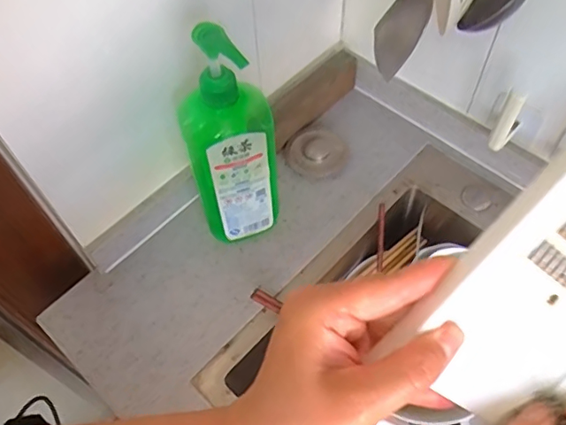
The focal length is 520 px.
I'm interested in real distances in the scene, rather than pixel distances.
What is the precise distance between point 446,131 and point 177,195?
37.1 centimetres

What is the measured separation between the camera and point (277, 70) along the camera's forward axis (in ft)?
2.347

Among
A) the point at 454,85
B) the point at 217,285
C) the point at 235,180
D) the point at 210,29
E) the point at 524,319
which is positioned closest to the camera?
the point at 524,319

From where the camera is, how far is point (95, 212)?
59.1 cm

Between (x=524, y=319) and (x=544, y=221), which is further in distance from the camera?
(x=524, y=319)

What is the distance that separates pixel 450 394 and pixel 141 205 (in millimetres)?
447

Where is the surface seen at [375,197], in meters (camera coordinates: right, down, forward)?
(0.120, -0.019, 0.676)

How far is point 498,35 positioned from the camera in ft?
1.948

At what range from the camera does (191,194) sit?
2.174ft

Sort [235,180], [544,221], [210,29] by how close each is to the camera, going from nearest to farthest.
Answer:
[544,221], [210,29], [235,180]

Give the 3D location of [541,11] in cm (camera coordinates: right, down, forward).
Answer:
(27.7, -21.4, 55.8)

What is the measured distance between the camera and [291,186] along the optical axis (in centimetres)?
69.2

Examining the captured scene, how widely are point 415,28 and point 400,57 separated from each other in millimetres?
31

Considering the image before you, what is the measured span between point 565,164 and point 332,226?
43.4 cm

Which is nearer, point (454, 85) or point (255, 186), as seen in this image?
point (255, 186)

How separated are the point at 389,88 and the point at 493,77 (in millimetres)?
148

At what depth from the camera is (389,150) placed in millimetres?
722

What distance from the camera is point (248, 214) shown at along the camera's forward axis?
1.992 feet

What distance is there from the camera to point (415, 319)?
25.5 centimetres

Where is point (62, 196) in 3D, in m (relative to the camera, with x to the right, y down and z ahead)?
(-0.234, -0.017, 0.554)

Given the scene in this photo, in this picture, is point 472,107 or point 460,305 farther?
point 472,107

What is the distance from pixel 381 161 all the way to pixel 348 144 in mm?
51

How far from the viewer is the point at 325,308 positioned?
10.01 inches
